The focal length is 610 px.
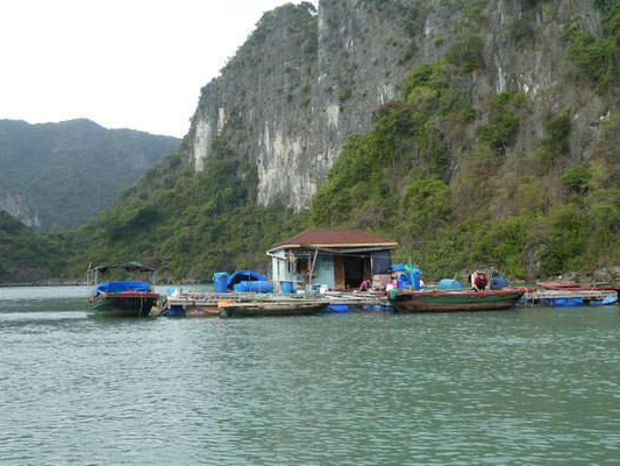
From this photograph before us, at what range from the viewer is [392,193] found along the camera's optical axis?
70398 mm

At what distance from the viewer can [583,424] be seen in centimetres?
1089

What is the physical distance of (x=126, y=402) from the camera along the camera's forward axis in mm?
13322

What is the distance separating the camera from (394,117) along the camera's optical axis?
232 ft

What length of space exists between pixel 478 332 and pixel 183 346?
36.6ft

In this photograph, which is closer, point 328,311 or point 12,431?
point 12,431

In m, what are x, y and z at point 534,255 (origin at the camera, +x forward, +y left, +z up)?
(51.66, -18.45, -1.87)

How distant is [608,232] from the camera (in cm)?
4865

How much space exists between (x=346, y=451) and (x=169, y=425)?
12.0ft

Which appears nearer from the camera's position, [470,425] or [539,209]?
[470,425]

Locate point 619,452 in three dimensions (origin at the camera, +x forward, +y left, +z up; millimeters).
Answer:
(9418, -4603, -3270)

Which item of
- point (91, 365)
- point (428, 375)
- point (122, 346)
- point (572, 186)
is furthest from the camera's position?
point (572, 186)

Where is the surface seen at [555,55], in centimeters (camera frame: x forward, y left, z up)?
(5837, -2275, 1648)

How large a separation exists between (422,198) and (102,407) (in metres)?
52.0

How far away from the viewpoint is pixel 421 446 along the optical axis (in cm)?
986

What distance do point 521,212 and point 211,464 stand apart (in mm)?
48786

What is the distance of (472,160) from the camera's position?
60946mm

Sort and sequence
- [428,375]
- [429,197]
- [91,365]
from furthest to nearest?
[429,197], [91,365], [428,375]

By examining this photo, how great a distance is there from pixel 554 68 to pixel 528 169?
10229 millimetres

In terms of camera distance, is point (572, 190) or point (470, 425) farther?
point (572, 190)

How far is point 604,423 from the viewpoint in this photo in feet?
35.9

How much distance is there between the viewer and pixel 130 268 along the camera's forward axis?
129 feet

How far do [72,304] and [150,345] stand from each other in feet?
108
